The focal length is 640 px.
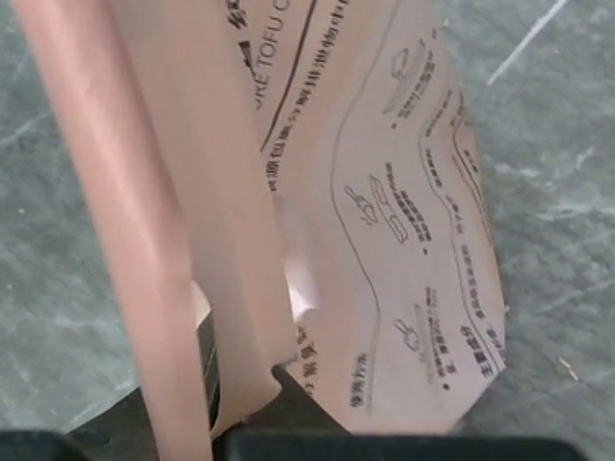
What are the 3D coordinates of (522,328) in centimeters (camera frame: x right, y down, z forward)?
(9.4, 4.3, 28.6)

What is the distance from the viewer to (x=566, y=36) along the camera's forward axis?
0.966ft

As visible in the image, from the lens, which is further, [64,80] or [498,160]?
[498,160]

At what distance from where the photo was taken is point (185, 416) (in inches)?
2.77

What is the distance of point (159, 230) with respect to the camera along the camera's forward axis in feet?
0.215

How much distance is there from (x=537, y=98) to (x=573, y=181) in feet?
0.133

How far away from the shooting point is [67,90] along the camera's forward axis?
62mm

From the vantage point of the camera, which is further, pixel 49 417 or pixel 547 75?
pixel 49 417

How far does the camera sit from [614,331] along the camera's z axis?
0.277 metres

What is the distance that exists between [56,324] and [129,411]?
0.289 metres

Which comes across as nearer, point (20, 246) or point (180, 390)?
point (180, 390)

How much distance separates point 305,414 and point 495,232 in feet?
0.742

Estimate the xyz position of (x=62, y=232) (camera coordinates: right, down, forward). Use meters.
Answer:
(-0.138, 0.001, 0.352)

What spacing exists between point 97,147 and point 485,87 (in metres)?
0.265

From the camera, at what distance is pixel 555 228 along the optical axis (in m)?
0.287

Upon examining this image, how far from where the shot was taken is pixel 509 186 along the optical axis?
0.294 m

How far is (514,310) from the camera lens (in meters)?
0.288
